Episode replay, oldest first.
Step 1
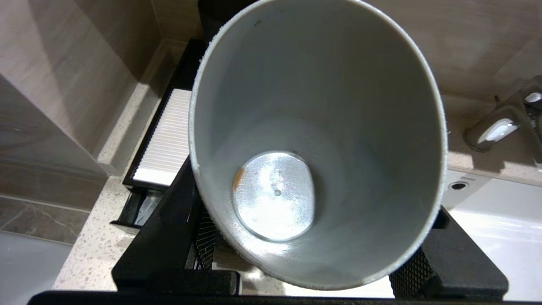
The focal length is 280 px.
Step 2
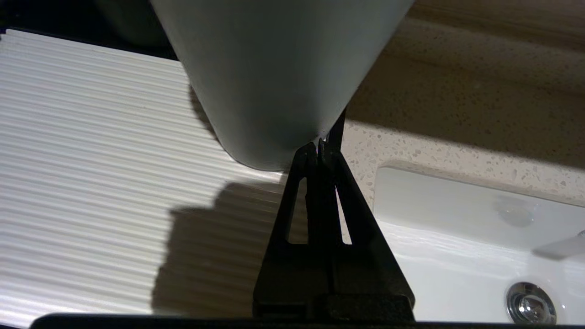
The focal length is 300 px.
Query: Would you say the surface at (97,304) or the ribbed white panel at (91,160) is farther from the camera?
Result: Probably the ribbed white panel at (91,160).
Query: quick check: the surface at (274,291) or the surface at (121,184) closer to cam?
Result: The surface at (274,291) is closer to the camera.
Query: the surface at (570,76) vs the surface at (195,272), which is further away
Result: The more distant is the surface at (570,76).
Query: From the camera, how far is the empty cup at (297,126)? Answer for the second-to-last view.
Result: Roughly 141 mm.
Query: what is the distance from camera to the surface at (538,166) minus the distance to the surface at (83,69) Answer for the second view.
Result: About 76 mm further away.
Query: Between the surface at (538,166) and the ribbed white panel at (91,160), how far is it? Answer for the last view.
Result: I'd say 316 mm.
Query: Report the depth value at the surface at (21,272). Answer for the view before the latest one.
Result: Close to 529 mm.
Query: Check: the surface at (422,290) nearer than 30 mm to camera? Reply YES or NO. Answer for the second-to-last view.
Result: NO.
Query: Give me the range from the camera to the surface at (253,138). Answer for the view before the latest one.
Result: Its depth is about 140 mm.
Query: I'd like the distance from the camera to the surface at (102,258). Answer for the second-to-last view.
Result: It's about 334 mm away.
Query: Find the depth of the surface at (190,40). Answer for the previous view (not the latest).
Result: Roughly 438 mm from the viewpoint.
